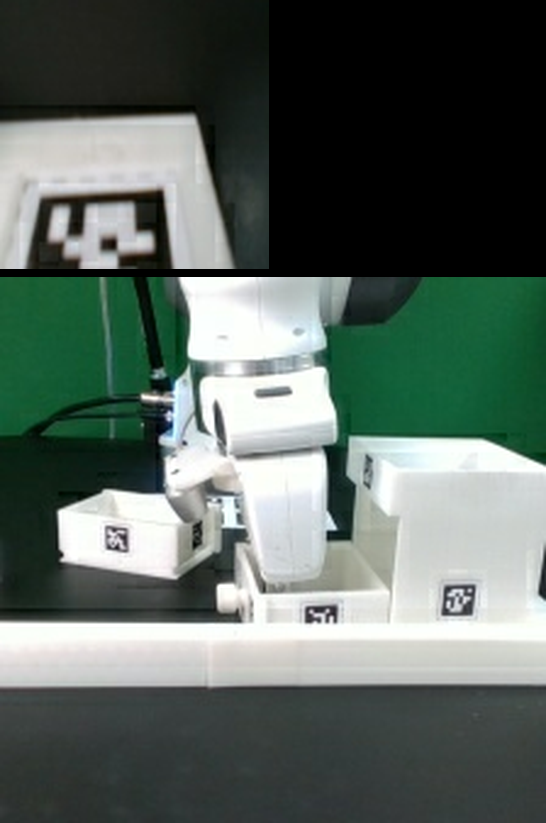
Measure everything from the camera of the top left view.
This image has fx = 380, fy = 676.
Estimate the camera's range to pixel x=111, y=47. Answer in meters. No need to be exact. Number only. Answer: 0.08
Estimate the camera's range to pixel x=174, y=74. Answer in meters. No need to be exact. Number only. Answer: 0.08
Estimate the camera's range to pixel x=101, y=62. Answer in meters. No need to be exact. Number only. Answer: 0.08
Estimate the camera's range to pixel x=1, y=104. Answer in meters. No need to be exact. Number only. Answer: 0.08
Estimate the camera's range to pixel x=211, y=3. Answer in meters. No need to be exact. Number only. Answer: 0.07
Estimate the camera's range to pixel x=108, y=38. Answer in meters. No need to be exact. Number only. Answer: 0.08
